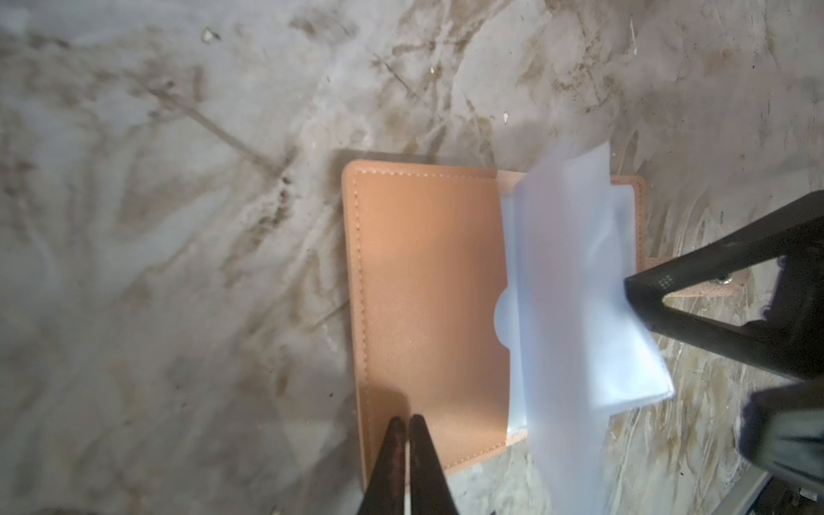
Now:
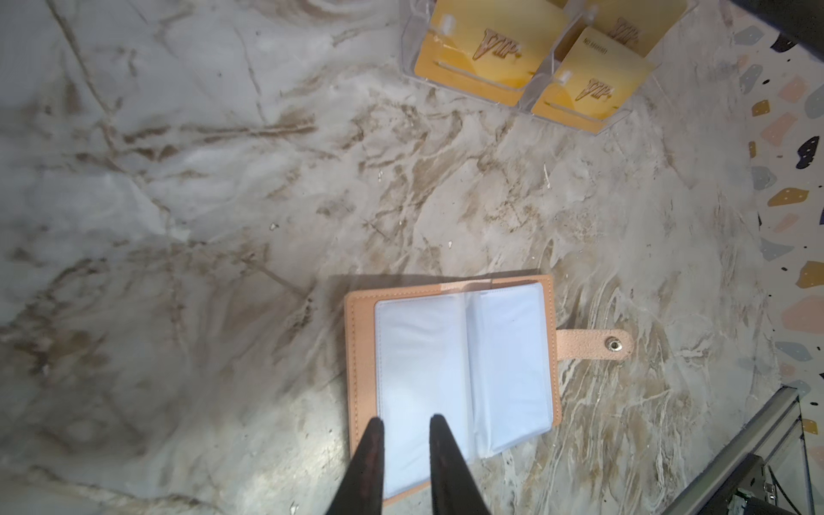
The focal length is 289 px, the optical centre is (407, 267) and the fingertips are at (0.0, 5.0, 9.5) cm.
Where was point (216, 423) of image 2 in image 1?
[123, 384]
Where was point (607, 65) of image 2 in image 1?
out of view
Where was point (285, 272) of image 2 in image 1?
[237, 126]
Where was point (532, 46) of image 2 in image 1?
out of view
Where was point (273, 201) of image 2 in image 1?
out of view
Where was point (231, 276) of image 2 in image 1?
[129, 119]
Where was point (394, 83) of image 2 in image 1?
out of view
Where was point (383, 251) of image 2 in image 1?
[406, 113]
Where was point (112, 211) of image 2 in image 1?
out of view
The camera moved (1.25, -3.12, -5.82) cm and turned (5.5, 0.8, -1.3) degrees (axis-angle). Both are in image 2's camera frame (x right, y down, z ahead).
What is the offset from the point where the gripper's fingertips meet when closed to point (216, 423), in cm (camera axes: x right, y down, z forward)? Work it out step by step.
Match in image 1: (123, 384)
Lens distortion: small
With the camera's turn undone = (123, 384) rotated by (-5.5, -0.8, 1.3) degrees = (99, 413)
Parallax in x = 99 − 216 = -117 px
Pixels from centre = 99 − 407 = -308 px
Depth = (focal length × move right − pixels from centre × move ahead) / parallax = (289 × 1.25 − (-308) × (-5.82)) / (-117) = (361.25 − 1792.56) / (-117) = -1431.31 / (-117) = 12.2 cm
Right of the camera ≈ -8.0 cm
Down from the camera ≈ 6.1 cm
From the fingertips = (right, down, depth) − fingertips = (-8.0, 6.1, 12.2) − (0.0, 5.0, 9.5) = (-8.0, 1.1, 2.7) cm
Would closing now pinch that exact spot? no
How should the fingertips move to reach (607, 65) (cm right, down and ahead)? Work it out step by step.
Match in image 1: out of view, so can't triangulate
Depth by eye ≈ 21.0 cm
Right of the camera ≈ 14.6 cm
Down from the camera ≈ -13.8 cm
From the fingertips = (right, down, depth) − fingertips = (14.6, -13.8, 21.0) − (0.0, 5.0, 9.5) = (14.6, -18.8, 11.5) cm
Would closing now pinch that exact spot? no
